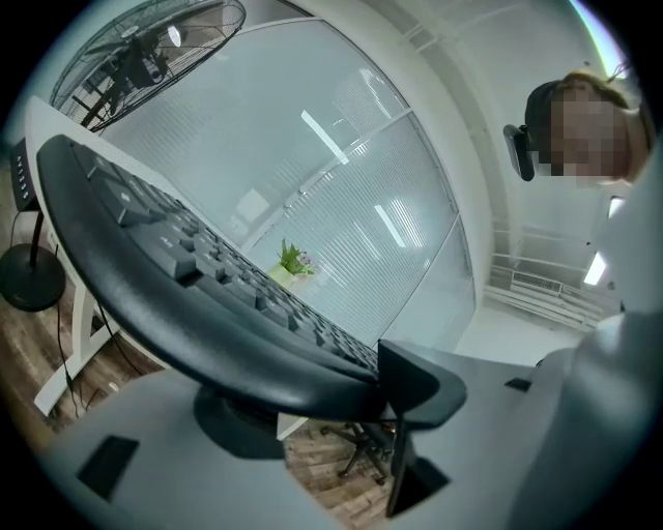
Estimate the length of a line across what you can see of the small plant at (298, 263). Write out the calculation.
Actual size: about 12.4 cm
Edges: (282, 252), (314, 274)
Size in pixels = sqrt((314 - 282)^2 + (274 - 252)^2) = 39 px
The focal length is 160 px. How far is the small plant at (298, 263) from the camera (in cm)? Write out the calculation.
Distance = focal length * actual size / size in pixels = 160 * 12.4 / 39 = 50.9 cm
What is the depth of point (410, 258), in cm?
106.1
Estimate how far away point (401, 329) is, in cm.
118.3
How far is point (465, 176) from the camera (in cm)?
124.0
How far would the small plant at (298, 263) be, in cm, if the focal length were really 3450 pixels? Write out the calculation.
Distance = focal length * actual size / size in pixels = 3450 * 12.4 / 39 = 1096.9 cm
